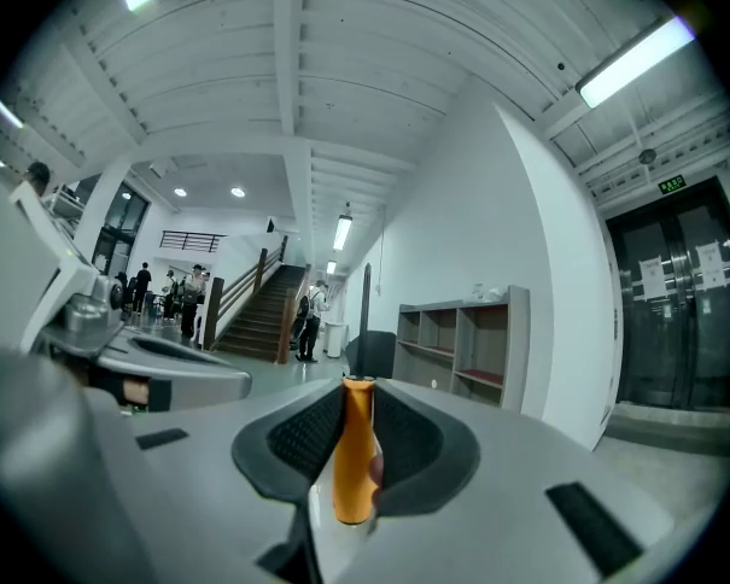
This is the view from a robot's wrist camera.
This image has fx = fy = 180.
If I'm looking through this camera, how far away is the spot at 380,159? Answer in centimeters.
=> About 150.7 cm
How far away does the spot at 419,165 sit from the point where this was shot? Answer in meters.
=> About 1.483 m
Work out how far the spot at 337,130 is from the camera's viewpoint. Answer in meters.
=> About 1.339 m
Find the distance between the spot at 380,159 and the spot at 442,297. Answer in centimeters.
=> About 141.1 cm
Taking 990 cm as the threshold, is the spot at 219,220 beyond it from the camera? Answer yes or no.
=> No
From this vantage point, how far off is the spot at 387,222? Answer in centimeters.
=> About 225.3 cm
